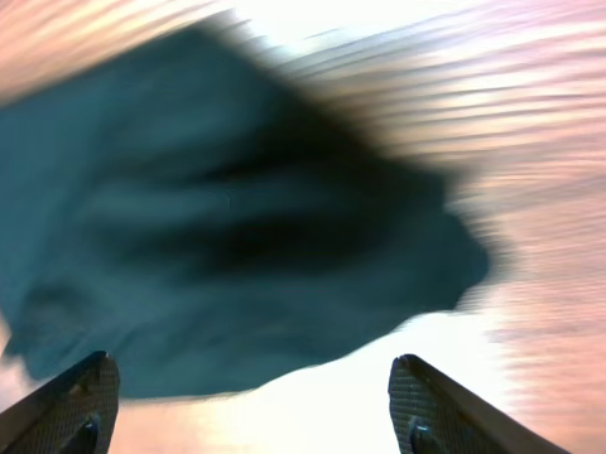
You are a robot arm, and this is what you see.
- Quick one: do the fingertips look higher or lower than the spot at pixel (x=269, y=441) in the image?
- higher
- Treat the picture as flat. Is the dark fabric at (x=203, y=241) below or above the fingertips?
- above
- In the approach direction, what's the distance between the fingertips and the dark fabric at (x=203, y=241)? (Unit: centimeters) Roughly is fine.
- around 16 cm
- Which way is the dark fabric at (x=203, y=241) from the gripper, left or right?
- left
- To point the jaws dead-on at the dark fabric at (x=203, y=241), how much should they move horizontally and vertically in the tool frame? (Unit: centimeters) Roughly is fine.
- 3 cm to the left, 5 cm down
